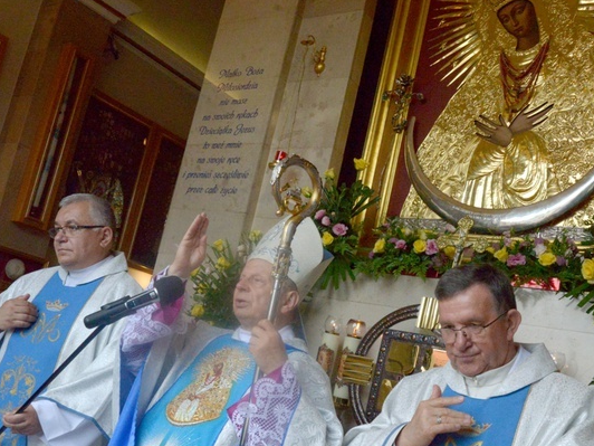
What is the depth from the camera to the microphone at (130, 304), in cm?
271.5
